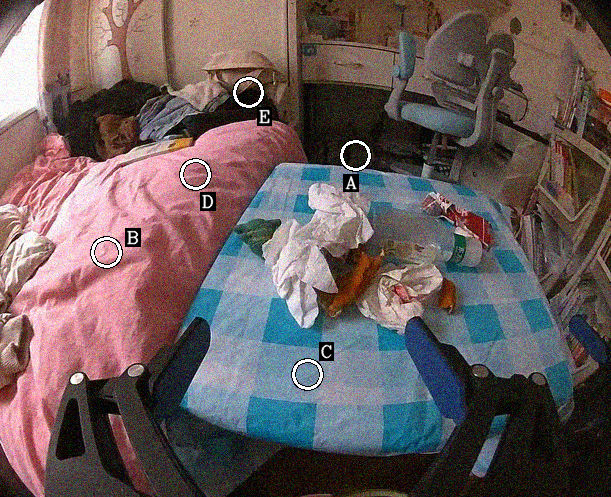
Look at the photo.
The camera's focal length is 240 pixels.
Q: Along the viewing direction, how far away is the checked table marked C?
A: About 0.195 metres.
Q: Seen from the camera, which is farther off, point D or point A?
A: Point A.
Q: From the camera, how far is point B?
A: About 0.242 metres.
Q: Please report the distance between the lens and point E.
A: About 0.812 metres.
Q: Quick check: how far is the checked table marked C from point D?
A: About 0.368 metres.
